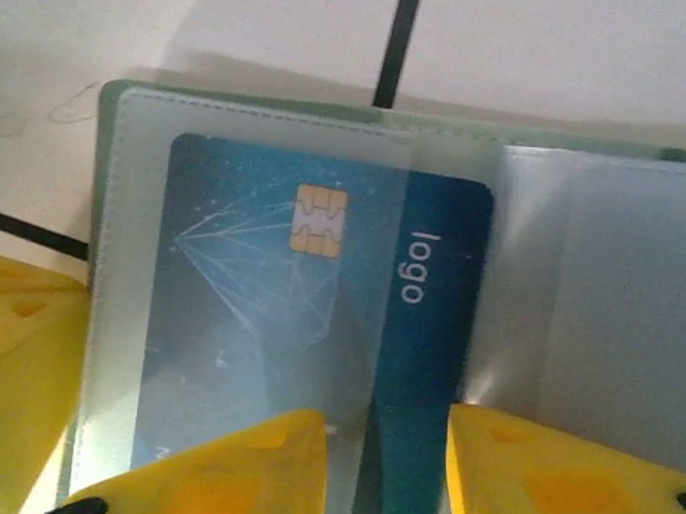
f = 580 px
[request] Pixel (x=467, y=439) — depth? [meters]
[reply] Around 0.079m.
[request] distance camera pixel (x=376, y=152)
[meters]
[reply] Around 0.097m.
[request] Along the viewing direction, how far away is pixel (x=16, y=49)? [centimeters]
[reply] I'd say 12.8cm.
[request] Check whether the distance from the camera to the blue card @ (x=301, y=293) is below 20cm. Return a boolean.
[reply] True
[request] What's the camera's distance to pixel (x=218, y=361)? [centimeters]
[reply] Approximately 10.5cm.
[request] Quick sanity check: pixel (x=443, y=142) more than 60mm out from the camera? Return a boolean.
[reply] True
